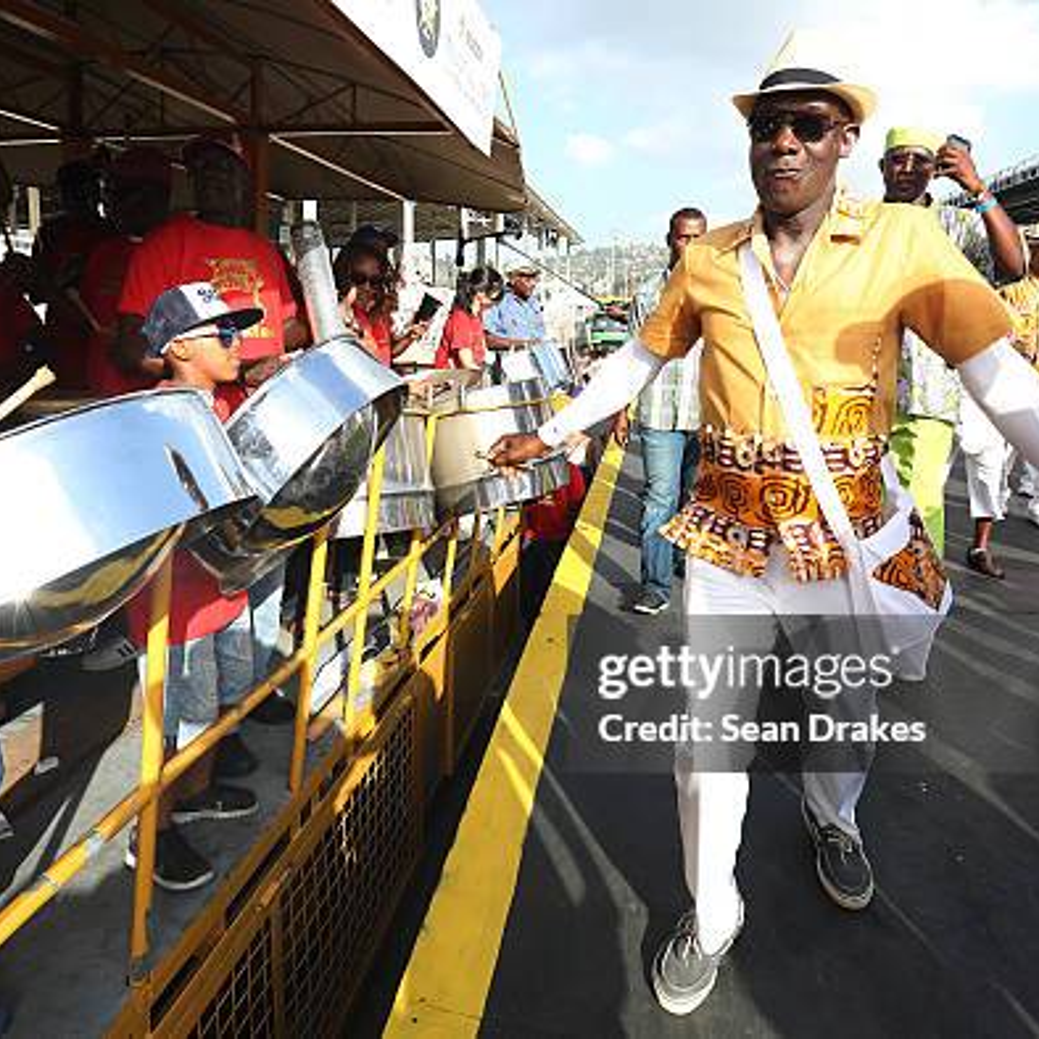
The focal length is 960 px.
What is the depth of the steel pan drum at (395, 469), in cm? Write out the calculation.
Endpoints: (419, 412), (340, 539)
Physical span ≈ 35.9 cm
Span in the image = √((419 − 340)² + (539 − 412)²) = 150 px
Depth = focal length × physical span / span in the image = 960 × 35.9 / 150 = 229.8 cm
